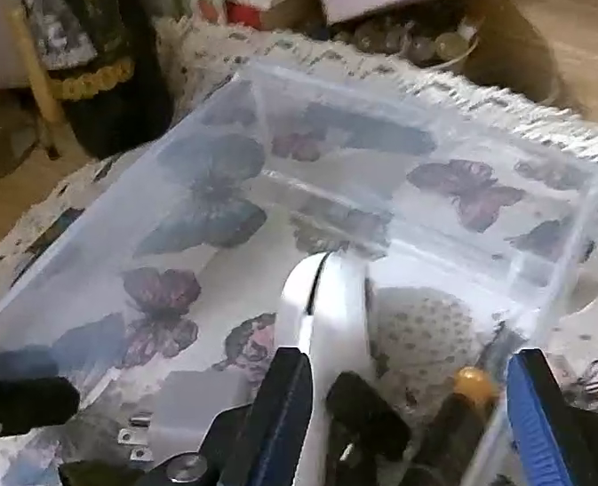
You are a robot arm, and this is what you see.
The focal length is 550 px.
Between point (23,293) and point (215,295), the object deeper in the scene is point (215,295).
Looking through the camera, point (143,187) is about 208 mm away.
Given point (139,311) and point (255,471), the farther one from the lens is point (139,311).
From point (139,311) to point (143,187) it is 69 mm.
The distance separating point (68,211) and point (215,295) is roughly 123 mm.
